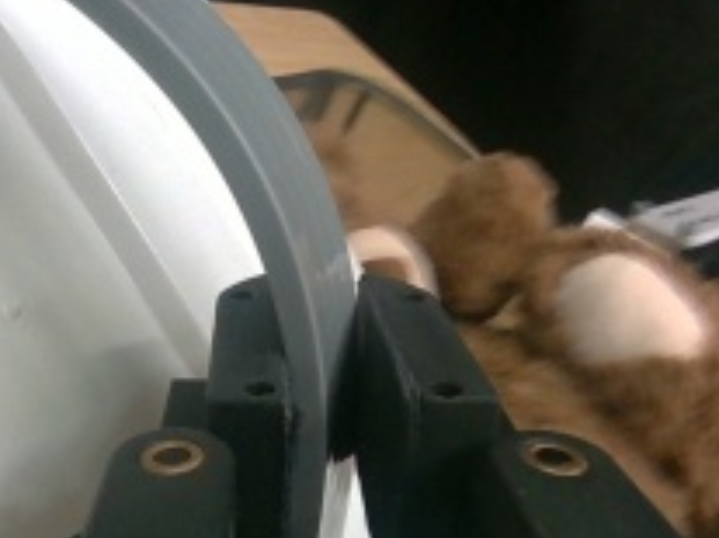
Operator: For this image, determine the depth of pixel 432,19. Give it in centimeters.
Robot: Approximately 160.7 cm.
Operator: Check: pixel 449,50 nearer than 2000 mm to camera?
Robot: Yes.
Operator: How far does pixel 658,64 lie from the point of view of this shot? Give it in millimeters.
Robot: Pixel 658,64 sits about 1426 mm away.
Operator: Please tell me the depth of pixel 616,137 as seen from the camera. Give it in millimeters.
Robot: It's roughly 1484 mm from the lens.
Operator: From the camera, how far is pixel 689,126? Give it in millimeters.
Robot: It's 1420 mm away.
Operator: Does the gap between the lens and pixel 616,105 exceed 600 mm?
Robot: Yes.
